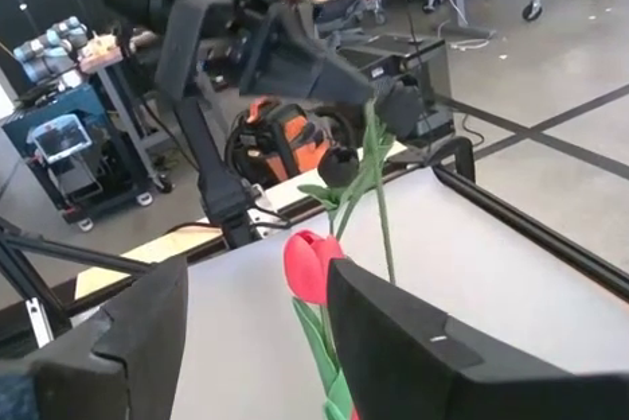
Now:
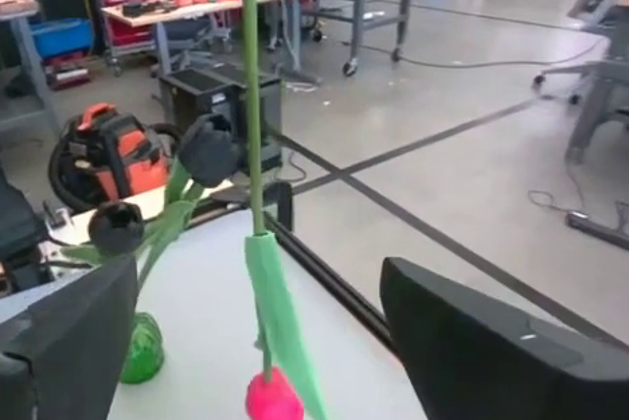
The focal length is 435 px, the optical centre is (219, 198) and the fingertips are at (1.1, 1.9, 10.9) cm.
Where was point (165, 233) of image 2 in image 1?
[361, 186]
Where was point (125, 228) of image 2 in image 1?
[348, 162]
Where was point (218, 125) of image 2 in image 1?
[407, 83]
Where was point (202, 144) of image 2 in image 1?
[394, 100]
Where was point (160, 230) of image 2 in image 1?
[357, 182]
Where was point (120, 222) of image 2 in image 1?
[344, 158]
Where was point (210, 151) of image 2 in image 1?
[402, 105]
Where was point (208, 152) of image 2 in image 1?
[401, 106]
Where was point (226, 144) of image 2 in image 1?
[415, 98]
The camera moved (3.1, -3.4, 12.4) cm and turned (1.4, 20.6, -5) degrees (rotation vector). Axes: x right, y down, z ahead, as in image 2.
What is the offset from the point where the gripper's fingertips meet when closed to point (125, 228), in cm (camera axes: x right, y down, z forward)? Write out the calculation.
Match in image 1: (348, 162)
Lens distortion: small
Corrected for the turn = (348, 162) rotated by (-1.4, -20.6, 5) degrees = (190, 178)
Parallax in x = 190 - 125 = 65 px
Pixels from centre = 190 - 219 = -29 px
Depth = (focal length × move right - pixels from centre × move ahead) / parallax = (435 × 3.1 - (-29) × 12.4) / 65 = (1348.5 - (-359.6)) / 65 = 1708.1 / 65 = 26.3 cm
Right of the camera = (x - centre x) × depth / focal length = (125 - 219) × 26.3 / 435 = -5.7 cm
Down from the camera = (y - centre y) × depth / focal length = (228 - 198) × 26.3 / 435 = 1.8 cm
From the fingertips = (right, down, depth) - fingertips = (-5.7, 1.8, 26.3) - (1.1, 1.9, 10.9) = (-6.8, -0.1, 15.4) cm
Would the fingertips close on that exact spot? no
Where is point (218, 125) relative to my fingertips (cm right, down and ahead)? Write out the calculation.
Match in image 1: (407, 83)
Lens distortion: small, but the shift is too small to rely on once the turn is undone
Estimated depth ≈ 30.4 cm
Right of the camera = (x - centre x) × depth / focal length = (218 - 219) × 30.4 / 435 = -0.1 cm
Down from the camera = (y - centre y) × depth / focal length = (125 - 198) × 30.4 / 435 = -5.1 cm
From the fingertips = (right, down, depth) - fingertips = (-0.1, -5.1, 30.4) - (1.1, 1.9, 10.9) = (-1.2, -7.0, 19.5) cm
Would the fingertips close on that exact spot? no
